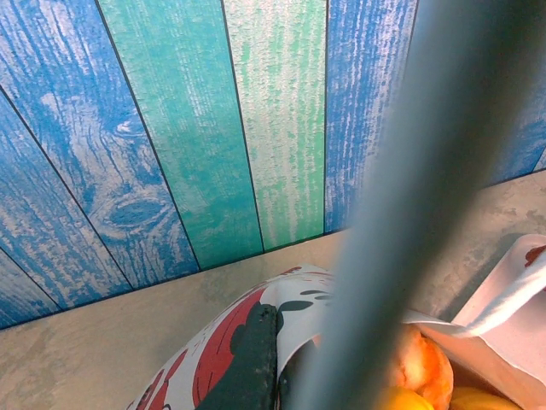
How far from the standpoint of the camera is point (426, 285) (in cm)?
41.0

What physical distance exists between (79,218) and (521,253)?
1.777 feet

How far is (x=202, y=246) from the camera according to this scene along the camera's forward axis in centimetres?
45.0

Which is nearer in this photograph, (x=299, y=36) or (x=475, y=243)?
(x=299, y=36)

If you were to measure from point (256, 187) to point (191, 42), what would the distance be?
0.18 meters

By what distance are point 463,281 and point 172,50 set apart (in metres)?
0.41

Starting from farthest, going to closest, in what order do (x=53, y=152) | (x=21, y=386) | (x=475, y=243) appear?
(x=475, y=243)
(x=21, y=386)
(x=53, y=152)

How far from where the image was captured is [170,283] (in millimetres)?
444

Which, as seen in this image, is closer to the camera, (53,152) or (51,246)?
(53,152)

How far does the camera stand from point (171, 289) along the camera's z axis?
1.430ft

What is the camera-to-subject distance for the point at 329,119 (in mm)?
380

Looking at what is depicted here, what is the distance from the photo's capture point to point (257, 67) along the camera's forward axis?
319mm

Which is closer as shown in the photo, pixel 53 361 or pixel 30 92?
pixel 30 92

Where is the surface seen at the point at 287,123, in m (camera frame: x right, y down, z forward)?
(0.015, -0.090, 0.368)

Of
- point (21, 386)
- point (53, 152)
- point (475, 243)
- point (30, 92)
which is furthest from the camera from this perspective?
point (475, 243)

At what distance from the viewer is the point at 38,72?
0.877 feet

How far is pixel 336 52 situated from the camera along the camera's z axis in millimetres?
332

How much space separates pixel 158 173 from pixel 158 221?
0.227 feet

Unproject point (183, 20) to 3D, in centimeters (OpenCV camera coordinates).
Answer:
(-7.6, -15.4, 27.5)

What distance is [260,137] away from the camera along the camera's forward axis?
0.37m

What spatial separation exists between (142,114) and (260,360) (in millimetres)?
302

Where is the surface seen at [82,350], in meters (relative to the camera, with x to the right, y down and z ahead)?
(-0.226, 0.170, 0.387)

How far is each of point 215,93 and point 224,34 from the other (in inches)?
2.14
